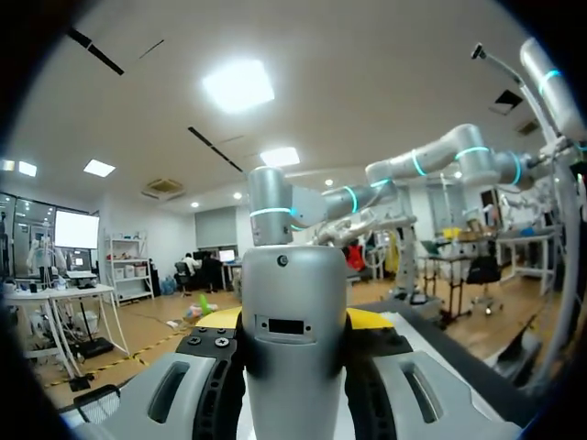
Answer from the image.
Input: What is the distance between the camera and the spot at x=165, y=313, in metres? Reply in plain English.
Output: From the lens, the spot at x=165, y=313 is about 2.60 metres away.
Input: Is the spot at x=176, y=327 nearer than 1 metre to the camera or not?
Output: no
Input: The spot at x=321, y=196 and the spot at x=176, y=327: distance, in metres? Reply in plain English.
Output: Measured in 3D, the distance from the spot at x=321, y=196 to the spot at x=176, y=327 is 2.80 metres.
Input: Okay, the spot at x=364, y=77 versus the spot at x=151, y=225: which one's closer to the camera? Reply in plain English.
Output: Between the spot at x=364, y=77 and the spot at x=151, y=225, the one more in the foreground is the spot at x=364, y=77.
Input: Which is more close to camera, the spot at x=356, y=199 or the spot at x=321, y=196? Reply in plain English.
Output: Measured from the camera, the closer of the spot at x=356, y=199 and the spot at x=321, y=196 is the spot at x=321, y=196.
Input: how far away is the spot at x=362, y=251 from the camera in this shot
I need it in metres. Reply in plain English.
Output: The spot at x=362, y=251 is at a depth of 4.31 metres.
